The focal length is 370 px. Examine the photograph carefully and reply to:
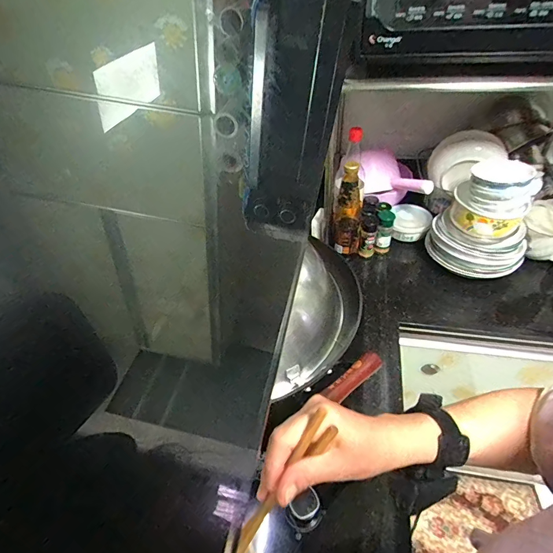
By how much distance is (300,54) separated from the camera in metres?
0.73

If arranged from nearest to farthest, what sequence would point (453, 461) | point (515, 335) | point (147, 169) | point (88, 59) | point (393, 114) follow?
point (453, 461) → point (515, 335) → point (88, 59) → point (147, 169) → point (393, 114)

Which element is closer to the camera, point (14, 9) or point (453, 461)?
point (453, 461)

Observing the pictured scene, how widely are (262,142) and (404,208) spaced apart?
0.46 m

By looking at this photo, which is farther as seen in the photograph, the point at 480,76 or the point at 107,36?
the point at 107,36

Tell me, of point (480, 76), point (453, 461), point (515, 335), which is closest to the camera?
point (453, 461)

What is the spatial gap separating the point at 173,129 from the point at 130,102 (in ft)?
0.38

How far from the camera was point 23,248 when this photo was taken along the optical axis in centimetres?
117.8

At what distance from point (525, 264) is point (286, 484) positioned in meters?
0.86

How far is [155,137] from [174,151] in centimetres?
5.5

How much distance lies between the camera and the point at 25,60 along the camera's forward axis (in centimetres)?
84.5

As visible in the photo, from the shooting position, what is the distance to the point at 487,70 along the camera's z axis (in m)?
0.65

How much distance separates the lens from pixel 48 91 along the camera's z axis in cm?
88.9

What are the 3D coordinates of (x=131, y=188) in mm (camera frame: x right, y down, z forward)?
(-411, -250, 1046)

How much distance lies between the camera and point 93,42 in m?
0.80

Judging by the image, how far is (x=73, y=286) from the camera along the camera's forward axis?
1.26 meters

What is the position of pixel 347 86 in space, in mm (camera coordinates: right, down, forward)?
(132, -352, 684)

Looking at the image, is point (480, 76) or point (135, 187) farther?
point (135, 187)

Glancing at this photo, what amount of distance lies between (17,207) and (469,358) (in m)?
1.30

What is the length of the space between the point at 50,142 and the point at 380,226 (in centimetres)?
88.6

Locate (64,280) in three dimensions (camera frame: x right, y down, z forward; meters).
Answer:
(-0.716, 0.013, 1.246)

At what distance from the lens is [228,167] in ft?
2.93

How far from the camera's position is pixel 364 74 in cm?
68.8
